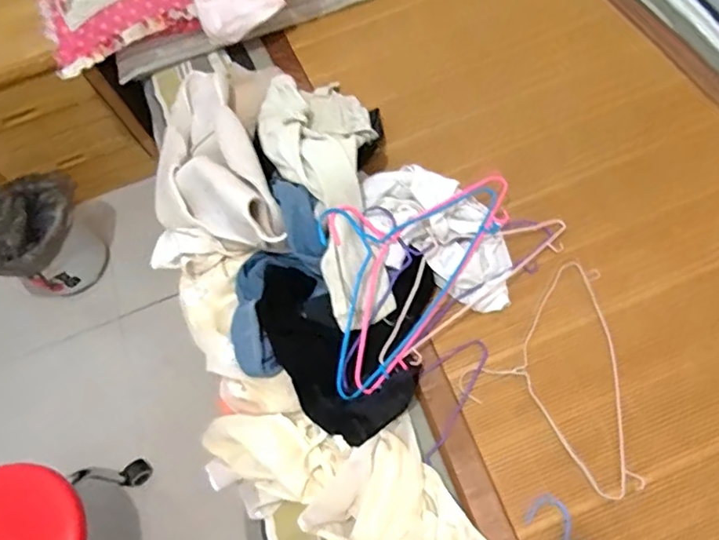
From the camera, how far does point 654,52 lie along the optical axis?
1141mm

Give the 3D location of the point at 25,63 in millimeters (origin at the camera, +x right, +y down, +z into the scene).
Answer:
(-847, -524, 1440)

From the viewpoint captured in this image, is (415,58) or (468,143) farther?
(415,58)

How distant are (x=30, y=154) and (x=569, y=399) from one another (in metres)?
1.620

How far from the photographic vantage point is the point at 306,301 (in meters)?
0.945

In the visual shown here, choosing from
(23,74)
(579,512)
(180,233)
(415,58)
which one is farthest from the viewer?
(23,74)

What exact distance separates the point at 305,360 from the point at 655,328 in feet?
1.889

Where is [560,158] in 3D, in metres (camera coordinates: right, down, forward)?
(0.393, -0.217, 1.037)

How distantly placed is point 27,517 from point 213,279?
0.575m

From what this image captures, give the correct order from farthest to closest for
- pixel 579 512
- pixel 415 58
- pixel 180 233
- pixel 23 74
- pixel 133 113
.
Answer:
pixel 133 113 > pixel 23 74 > pixel 415 58 > pixel 180 233 > pixel 579 512

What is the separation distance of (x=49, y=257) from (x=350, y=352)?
1.031 meters

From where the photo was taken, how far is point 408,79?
4.150 ft

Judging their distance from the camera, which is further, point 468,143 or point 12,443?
point 12,443

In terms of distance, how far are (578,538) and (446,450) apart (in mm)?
219

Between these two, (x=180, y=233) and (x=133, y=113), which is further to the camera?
(x=133, y=113)

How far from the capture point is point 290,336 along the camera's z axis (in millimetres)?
911

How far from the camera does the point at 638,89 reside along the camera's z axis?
3.569 ft

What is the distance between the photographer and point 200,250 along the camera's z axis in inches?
42.24

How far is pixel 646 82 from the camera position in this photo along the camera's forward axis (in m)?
1.092

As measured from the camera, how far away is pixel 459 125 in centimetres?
116.1

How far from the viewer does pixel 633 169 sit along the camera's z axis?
99.0 cm

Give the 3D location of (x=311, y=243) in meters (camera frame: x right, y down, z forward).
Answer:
(-0.078, -0.043, 0.907)

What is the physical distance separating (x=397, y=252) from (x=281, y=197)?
0.216m
